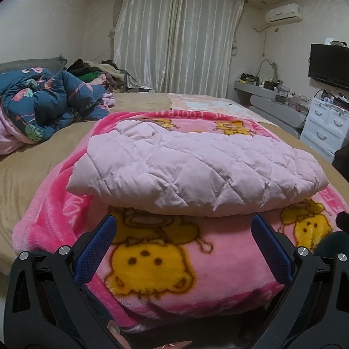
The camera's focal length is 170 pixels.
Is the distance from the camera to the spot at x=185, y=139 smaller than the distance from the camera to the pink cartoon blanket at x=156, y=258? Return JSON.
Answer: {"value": false}
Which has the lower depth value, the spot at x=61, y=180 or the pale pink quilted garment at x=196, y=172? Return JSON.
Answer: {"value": "pale pink quilted garment at x=196, y=172"}
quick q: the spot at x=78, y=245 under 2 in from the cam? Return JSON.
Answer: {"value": false}
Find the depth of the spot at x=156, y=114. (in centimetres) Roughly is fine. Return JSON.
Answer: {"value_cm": 84}
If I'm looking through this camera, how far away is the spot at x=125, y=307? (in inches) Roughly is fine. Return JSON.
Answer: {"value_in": 8}
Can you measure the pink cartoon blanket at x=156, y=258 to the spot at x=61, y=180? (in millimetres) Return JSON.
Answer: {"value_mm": 298}
